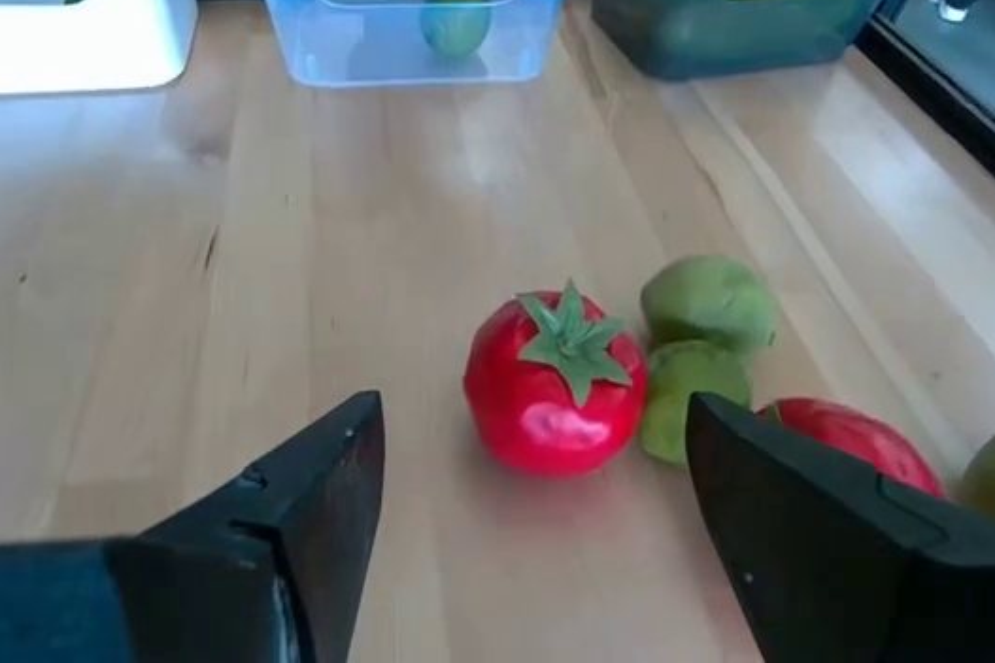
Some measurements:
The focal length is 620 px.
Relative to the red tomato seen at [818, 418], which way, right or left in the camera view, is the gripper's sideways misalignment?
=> left
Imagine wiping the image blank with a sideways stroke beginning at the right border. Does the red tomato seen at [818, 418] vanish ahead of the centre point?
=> yes
